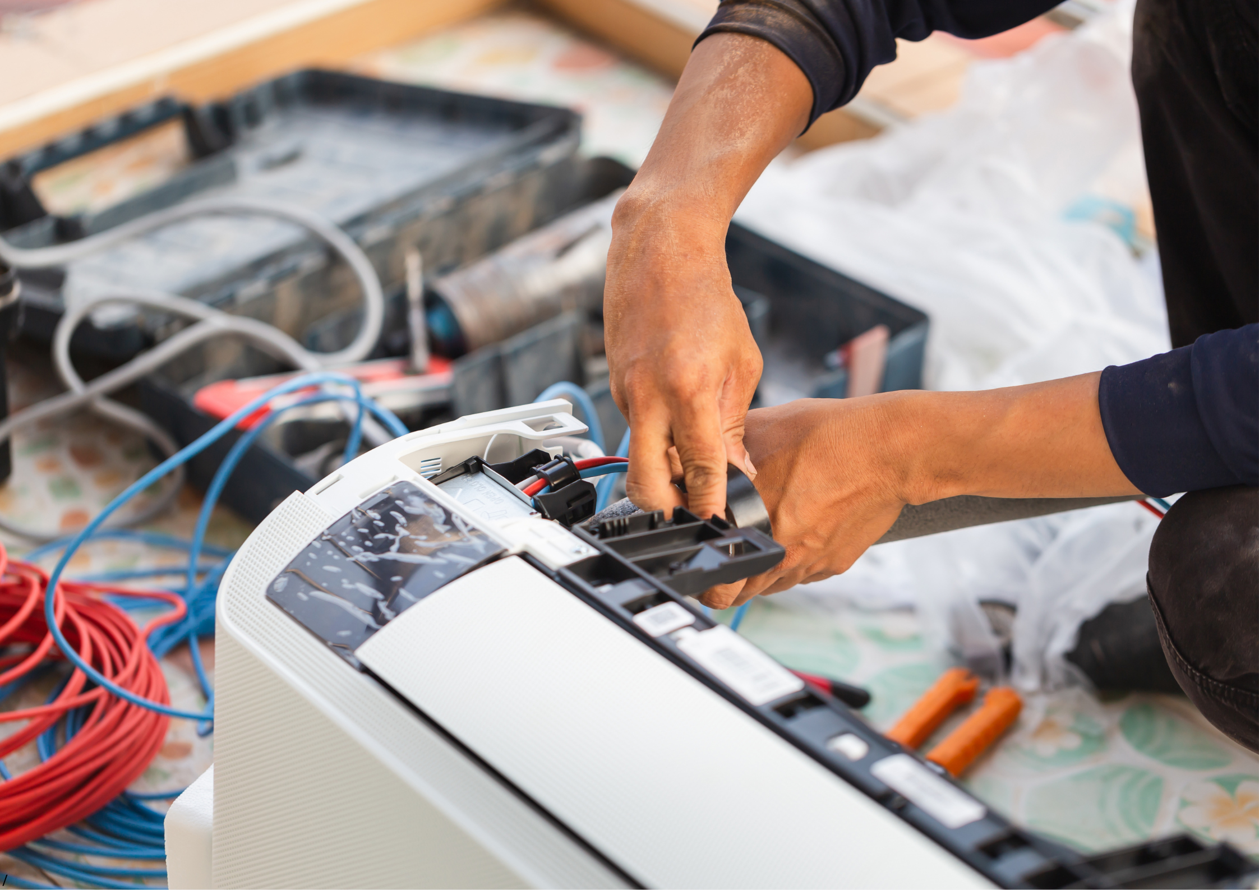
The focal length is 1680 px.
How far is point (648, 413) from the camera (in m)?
0.791
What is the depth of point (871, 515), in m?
0.861
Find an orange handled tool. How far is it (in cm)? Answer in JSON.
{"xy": [934, 706], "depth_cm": 107.8}
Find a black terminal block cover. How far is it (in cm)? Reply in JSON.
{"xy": [687, 548], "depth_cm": 74.1}
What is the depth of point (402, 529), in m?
0.740
